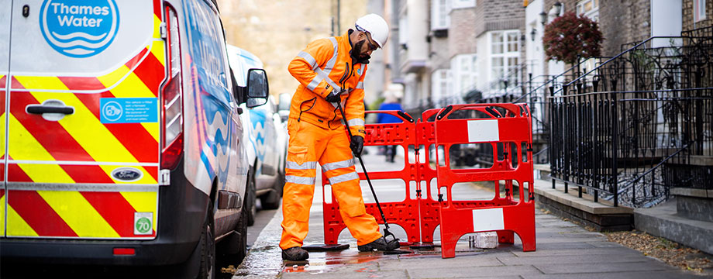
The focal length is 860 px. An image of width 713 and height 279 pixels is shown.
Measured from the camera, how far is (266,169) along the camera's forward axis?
10.8m

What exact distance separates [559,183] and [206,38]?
21.5ft

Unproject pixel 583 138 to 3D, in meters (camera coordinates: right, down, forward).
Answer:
(2.30, -0.01, 8.68)

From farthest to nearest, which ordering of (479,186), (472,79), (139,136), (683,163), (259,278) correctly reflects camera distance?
(472,79), (479,186), (683,163), (259,278), (139,136)

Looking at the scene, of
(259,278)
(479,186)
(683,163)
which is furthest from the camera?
(479,186)

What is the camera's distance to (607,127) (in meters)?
8.05

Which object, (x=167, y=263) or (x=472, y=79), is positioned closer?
(x=167, y=263)

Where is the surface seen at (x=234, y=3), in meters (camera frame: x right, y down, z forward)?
(-8.79, -9.79, 61.72)

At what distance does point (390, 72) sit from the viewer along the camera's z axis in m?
55.0

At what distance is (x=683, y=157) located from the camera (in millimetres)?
7980

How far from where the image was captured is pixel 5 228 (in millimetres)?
4484

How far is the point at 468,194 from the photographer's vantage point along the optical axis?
12.8 metres

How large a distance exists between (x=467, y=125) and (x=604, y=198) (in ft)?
9.74

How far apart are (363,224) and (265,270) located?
0.90 metres

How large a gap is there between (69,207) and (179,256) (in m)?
0.62

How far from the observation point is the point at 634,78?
12422mm

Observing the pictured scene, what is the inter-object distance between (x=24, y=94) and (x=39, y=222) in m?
0.67

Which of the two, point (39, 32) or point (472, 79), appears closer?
point (39, 32)

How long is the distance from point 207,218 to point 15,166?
110 centimetres

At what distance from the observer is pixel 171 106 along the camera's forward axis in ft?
14.7

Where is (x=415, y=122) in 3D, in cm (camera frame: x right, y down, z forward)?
(50, -15, 738)

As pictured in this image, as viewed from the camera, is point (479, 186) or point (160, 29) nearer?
point (160, 29)

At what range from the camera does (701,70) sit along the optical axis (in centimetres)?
1093
